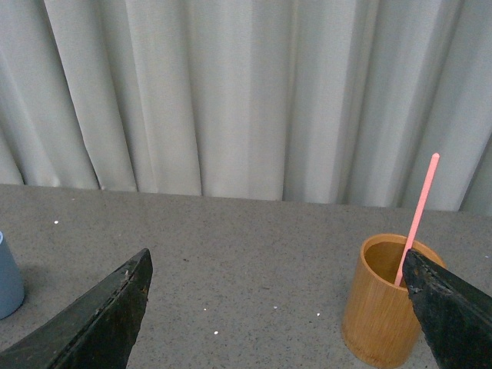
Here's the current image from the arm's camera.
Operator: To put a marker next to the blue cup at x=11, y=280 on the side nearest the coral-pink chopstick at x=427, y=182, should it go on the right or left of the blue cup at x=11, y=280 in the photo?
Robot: right
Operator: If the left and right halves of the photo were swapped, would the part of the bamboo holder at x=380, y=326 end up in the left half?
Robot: yes
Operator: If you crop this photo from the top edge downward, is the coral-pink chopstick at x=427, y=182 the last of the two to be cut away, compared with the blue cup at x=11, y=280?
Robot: no
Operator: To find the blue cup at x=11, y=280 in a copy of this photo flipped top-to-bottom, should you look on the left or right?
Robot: left
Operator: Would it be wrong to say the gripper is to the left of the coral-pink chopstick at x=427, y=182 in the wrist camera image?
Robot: no
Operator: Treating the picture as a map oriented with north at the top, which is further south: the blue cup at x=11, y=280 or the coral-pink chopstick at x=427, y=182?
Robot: the blue cup
